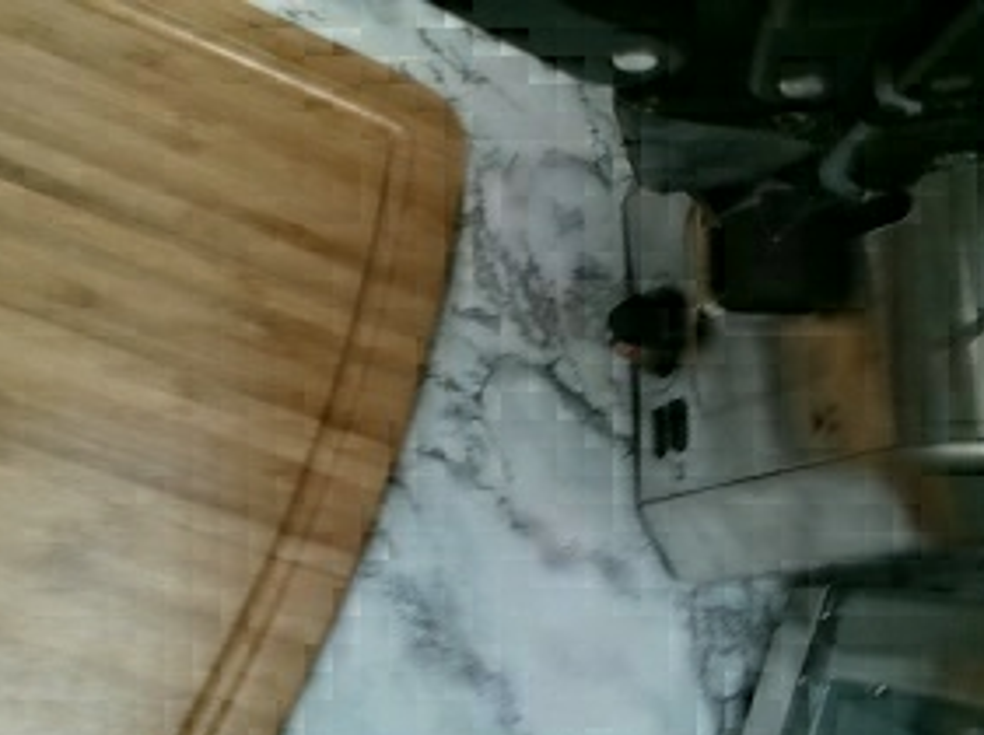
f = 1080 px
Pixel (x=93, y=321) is 0.018 m above the work surface.
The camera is 0.369 m above the work surface.
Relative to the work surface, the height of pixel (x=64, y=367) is 0.018 m.
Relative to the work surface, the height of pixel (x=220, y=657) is 0.018 m.
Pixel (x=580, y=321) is 0.000 m above the work surface.
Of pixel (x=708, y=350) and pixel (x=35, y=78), pixel (x=35, y=78) is lower.
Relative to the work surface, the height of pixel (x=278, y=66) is 0.019 m.
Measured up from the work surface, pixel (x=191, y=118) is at 0.019 m.
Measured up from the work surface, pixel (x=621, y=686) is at 0.000 m.
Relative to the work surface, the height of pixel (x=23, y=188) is 0.019 m.
